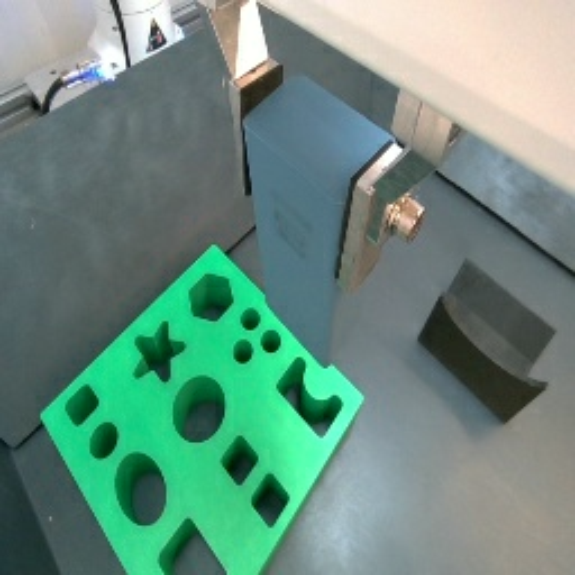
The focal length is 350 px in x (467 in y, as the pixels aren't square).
The z-distance from the camera to the green board located at (x=203, y=416) is 16 inches.
The vector from pixel (x=268, y=342) to the green board located at (x=203, y=416) has a length of 4 inches.
Measured point to point, pixel (x=37, y=400) and pixel (x=347, y=535) are 14 inches apart.
Along the camera's viewing axis, pixel (x=475, y=254) is 21 inches out.
The depth offset of pixel (x=481, y=356) relative to pixel (x=326, y=236) is 10 inches.
The distance from pixel (x=542, y=210) to pixel (x=475, y=254) is 4 inches.
In this image, the depth of pixel (x=268, y=342) is roughly 16 inches.
